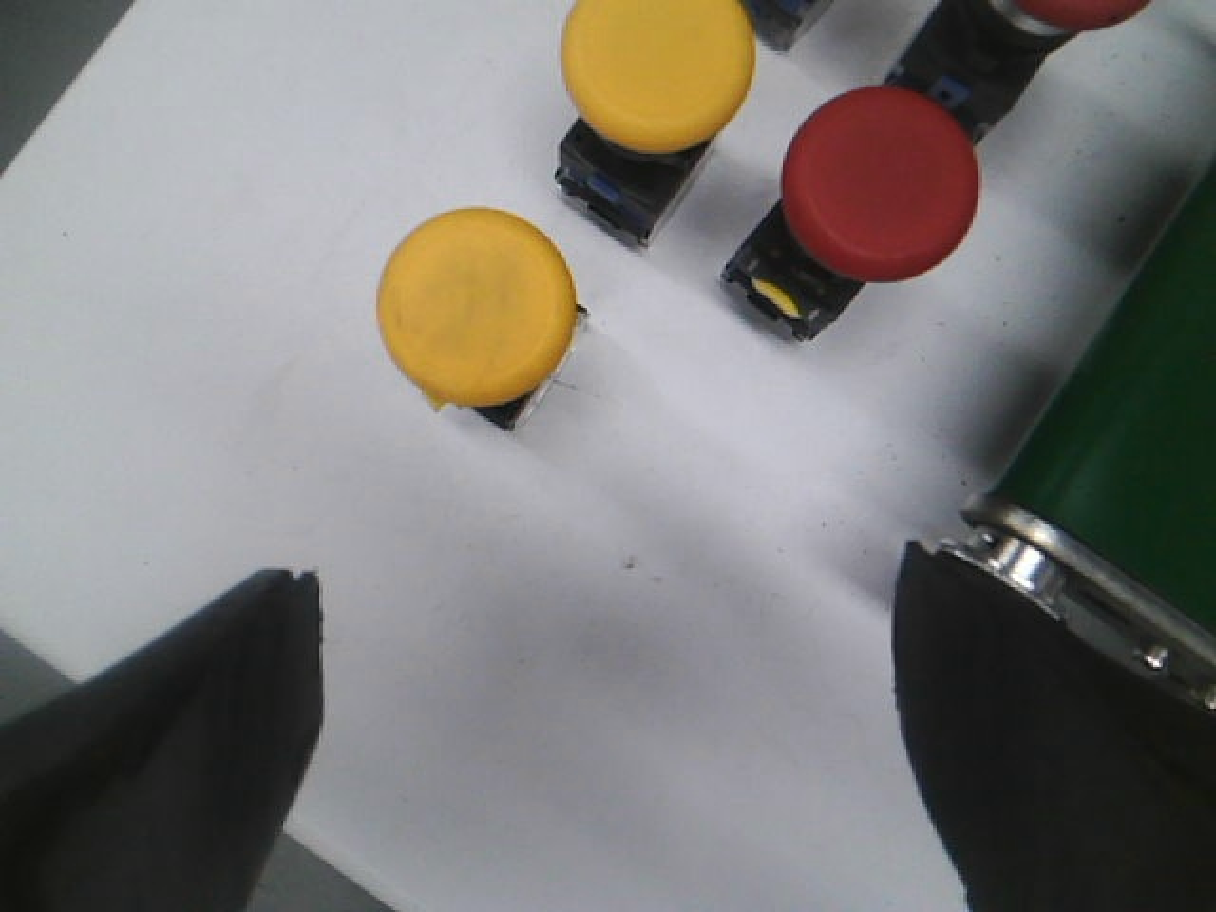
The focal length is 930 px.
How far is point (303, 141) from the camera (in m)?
0.258
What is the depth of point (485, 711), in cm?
24.8
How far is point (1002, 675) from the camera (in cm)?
9.4
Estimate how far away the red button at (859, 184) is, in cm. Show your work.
Physical span ≈ 3.8 cm
Endpoints: (783, 184), (979, 184)
Span in pixels = 979 − 783 = 196 px
Distance = focal length × physical span / span in pixels = 930 × 3.8 / 196 = 18.0 cm
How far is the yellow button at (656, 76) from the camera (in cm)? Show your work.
Physical span ≈ 3.7 cm
Endpoints: (565, 76), (751, 76)
Span in pixels = 751 − 565 = 186 px
Distance = focal length × physical span / span in pixels = 930 × 3.7 / 186 = 18.5 cm
